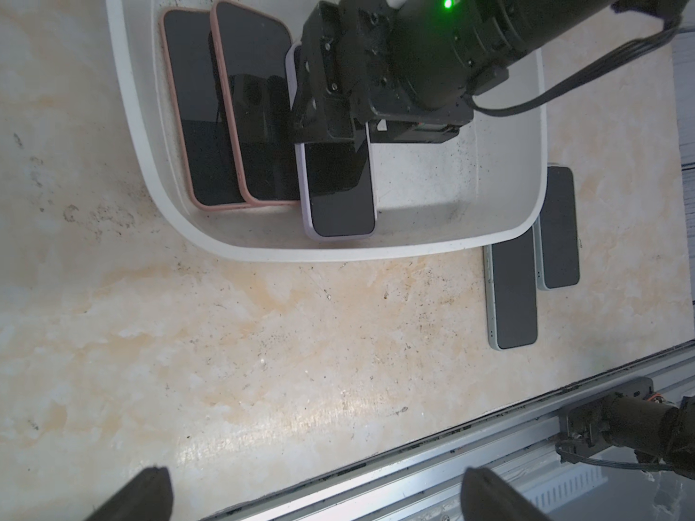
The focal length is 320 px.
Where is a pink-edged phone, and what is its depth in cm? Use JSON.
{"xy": [209, 167], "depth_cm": 25.8}
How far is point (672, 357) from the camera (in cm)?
49.4
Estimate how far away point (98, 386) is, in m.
0.241
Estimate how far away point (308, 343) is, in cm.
29.8
